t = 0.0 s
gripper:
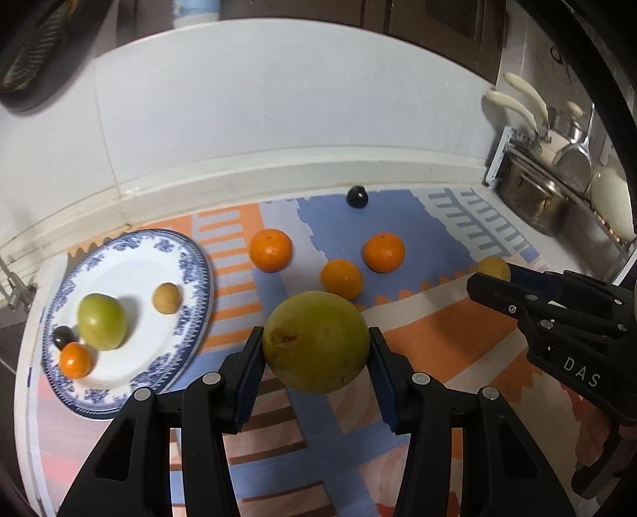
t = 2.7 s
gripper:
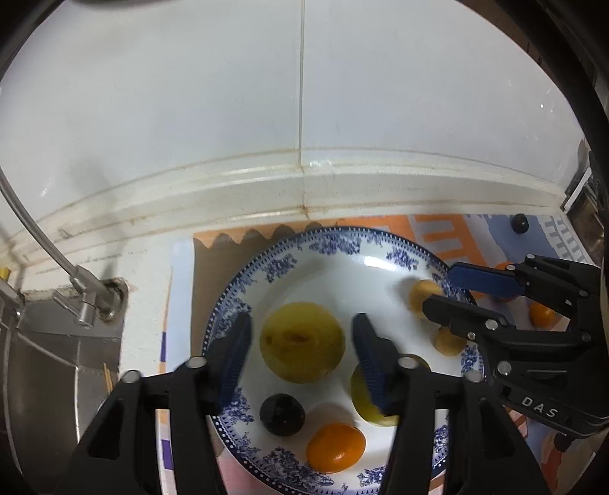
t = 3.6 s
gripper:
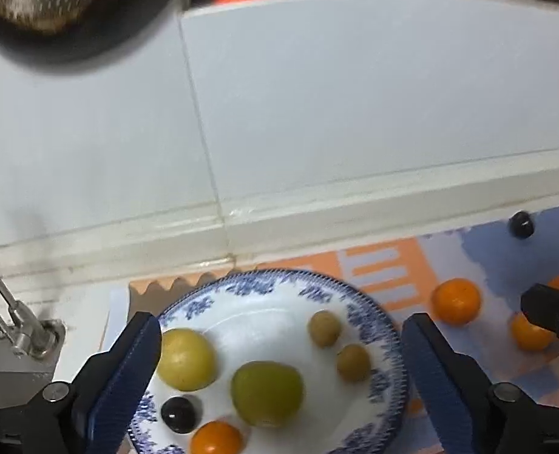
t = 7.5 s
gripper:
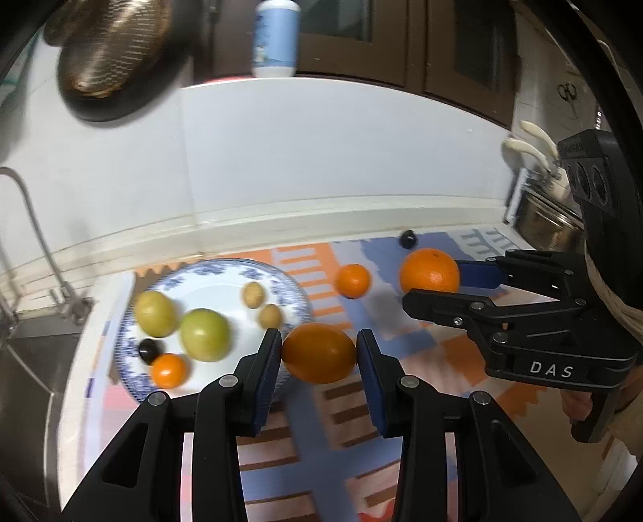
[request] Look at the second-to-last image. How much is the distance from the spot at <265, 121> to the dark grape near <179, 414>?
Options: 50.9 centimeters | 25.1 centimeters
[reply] 25.1 centimeters
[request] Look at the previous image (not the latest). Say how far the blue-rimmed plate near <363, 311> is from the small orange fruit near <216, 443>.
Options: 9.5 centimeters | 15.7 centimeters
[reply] 15.7 centimeters
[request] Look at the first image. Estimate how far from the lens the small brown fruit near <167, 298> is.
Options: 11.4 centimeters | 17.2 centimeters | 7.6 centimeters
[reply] 17.2 centimeters
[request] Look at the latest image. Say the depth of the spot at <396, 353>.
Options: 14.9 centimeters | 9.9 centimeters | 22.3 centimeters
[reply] 22.3 centimeters
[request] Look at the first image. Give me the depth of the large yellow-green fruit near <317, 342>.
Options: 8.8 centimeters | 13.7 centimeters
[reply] 8.8 centimeters
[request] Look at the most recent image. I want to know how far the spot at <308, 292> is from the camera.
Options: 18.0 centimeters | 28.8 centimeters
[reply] 28.8 centimeters
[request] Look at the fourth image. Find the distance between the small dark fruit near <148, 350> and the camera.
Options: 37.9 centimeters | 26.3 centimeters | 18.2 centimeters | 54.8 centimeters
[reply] 18.2 centimeters
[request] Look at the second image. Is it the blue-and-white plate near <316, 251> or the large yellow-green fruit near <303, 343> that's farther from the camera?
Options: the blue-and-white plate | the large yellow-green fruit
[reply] the blue-and-white plate
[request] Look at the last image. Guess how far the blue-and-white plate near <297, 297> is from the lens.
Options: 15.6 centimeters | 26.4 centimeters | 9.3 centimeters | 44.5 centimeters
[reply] 26.4 centimeters
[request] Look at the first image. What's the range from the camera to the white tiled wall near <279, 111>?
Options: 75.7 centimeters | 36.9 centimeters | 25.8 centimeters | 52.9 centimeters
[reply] 25.8 centimeters
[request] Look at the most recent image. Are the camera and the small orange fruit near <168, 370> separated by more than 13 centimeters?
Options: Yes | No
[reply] Yes
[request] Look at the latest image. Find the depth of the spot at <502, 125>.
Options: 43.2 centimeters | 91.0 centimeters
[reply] 43.2 centimeters
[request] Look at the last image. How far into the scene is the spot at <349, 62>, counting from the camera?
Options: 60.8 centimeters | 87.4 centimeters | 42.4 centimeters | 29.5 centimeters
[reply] 29.5 centimeters
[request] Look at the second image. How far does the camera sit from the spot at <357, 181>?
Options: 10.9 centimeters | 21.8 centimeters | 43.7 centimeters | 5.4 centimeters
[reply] 21.8 centimeters
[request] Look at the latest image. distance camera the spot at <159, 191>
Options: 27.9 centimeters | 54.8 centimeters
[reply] 27.9 centimeters
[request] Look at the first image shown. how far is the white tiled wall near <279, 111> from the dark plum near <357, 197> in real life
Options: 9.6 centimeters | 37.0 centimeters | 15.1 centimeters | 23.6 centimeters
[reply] 15.1 centimeters
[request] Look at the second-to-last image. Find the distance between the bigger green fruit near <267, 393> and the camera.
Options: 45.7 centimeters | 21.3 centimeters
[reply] 21.3 centimeters
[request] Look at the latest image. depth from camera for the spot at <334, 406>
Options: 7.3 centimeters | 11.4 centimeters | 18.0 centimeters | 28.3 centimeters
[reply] 18.0 centimeters
